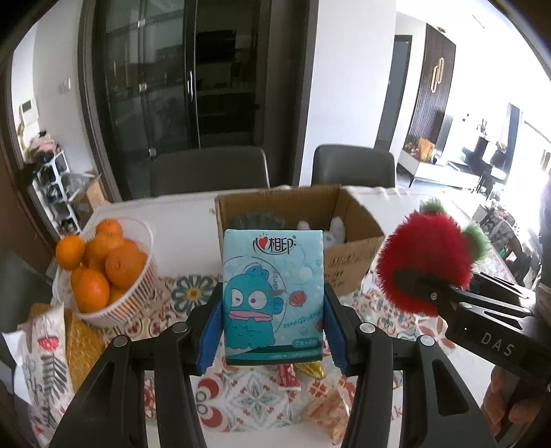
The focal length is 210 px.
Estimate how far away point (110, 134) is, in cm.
108.2
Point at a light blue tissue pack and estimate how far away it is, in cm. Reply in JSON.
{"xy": [273, 296], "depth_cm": 9.7}
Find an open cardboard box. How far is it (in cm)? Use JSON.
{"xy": [358, 248], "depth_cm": 27.2}
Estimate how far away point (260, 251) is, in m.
0.101
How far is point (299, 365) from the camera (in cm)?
27.0
